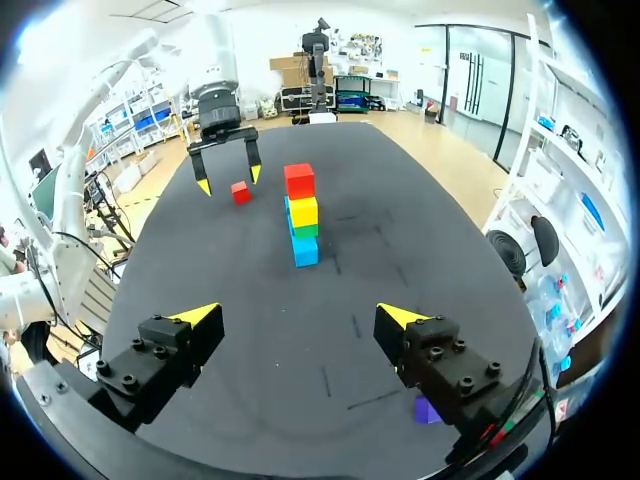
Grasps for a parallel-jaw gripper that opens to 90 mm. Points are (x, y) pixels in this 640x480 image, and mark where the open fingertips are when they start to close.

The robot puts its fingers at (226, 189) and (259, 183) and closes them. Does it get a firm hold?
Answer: No

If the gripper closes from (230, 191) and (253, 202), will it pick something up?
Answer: Yes

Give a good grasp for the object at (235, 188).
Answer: [[229, 200], [253, 191]]

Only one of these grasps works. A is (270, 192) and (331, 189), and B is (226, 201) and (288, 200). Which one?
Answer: A

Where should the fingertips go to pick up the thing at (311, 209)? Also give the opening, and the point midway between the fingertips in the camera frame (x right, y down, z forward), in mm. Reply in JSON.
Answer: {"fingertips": [[279, 203], [324, 197]], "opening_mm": 52, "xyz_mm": [-6, -38, 238]}

